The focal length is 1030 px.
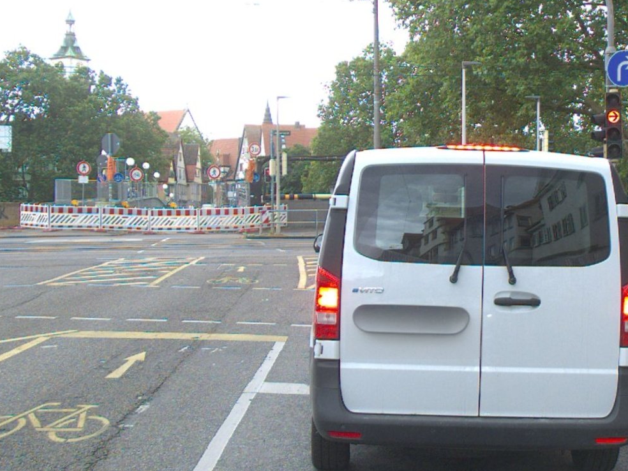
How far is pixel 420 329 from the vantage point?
544cm

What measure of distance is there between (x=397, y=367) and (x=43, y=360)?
5881 mm

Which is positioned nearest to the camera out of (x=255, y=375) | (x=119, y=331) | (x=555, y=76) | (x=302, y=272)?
(x=255, y=375)

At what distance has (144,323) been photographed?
1318cm

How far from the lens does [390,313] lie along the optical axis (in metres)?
5.40

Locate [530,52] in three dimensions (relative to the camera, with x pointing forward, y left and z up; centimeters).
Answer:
(4128, -880, 712)

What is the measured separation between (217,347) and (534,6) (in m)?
36.7

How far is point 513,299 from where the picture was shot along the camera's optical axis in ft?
17.4

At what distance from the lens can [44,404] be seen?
327 inches

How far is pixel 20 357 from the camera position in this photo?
1076 cm

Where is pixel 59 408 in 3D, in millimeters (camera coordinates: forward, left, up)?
(8145, 1926, -1256)

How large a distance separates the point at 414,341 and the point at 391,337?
0.44 ft

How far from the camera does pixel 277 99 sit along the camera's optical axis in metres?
40.5

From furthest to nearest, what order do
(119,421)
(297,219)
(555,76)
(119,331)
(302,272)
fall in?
(297,219) → (555,76) → (302,272) → (119,331) → (119,421)

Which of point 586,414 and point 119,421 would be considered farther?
point 119,421

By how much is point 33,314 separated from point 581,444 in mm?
10083

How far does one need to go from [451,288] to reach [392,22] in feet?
132

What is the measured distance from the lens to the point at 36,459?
656cm

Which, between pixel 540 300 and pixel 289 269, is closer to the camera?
pixel 540 300

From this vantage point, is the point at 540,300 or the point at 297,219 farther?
the point at 297,219

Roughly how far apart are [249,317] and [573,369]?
8865 millimetres

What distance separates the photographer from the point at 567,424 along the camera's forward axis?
17.6 feet

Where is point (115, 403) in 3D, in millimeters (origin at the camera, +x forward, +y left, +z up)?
(8359, 1555, -1257)
